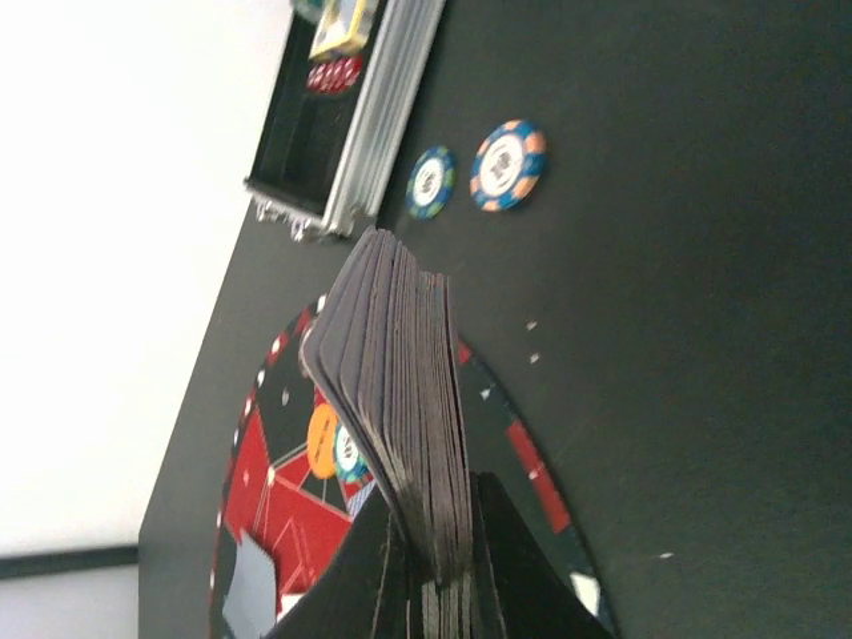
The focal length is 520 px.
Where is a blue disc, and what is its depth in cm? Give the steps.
Pixel: (430, 183)
Opposite edges: (419, 217), (443, 146)
Apparent span = √((443 - 419)² + (217 - 146)²) = 75 px
Real span ≈ 4.0 cm
Depth = focal length · real span / apparent span = 520 · 4.0 / 75 = 27.7 cm
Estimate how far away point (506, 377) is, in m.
0.22
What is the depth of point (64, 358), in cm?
64.2
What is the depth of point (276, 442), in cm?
42.3
